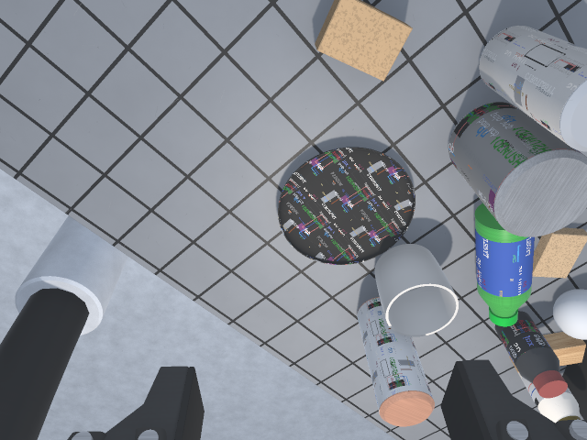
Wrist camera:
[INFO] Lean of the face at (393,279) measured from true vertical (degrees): 1
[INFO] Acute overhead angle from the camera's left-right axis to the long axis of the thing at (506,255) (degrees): 76
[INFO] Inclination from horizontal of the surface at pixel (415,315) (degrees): 89
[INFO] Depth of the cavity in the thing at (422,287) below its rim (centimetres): 6.2
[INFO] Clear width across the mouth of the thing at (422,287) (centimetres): 6.7
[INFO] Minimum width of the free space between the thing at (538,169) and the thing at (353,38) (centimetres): 8.8
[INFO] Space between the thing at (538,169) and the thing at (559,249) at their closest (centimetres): 9.8
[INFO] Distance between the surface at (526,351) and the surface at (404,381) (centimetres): 17.6
